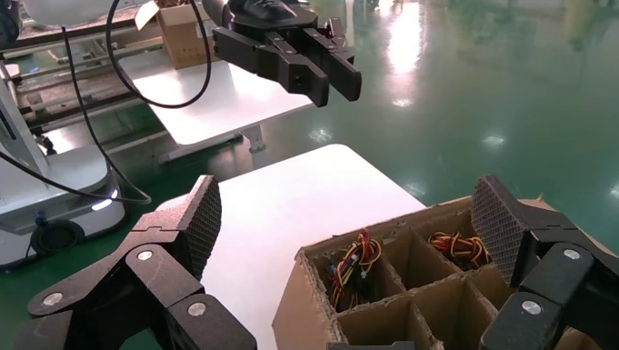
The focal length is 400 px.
Judging from the image, how far is the white tabletop at (294, 207) from the surface at (118, 216) (m)? Digits only.
1.26
Tell me the distance between the camera and the white tabletop at (294, 207). (in m) Digits only.
1.00
Which has the larger distance to the camera, the surface at (118, 216) or the surface at (423, 114)?
surface at (423, 114)
Estimate the distance from the camera to the surface at (578, 214). (in m) Digits only.
1.92
How far away does the surface at (268, 335) sit from the point where this was shot (m)? Digits only.
0.71
From the camera, how far is the surface at (575, 338) (m)? Digits only.
0.41
In this photo, does the surface at (499, 88) lie less than 7 meters from the point the shot was taken from? Yes or no?
yes
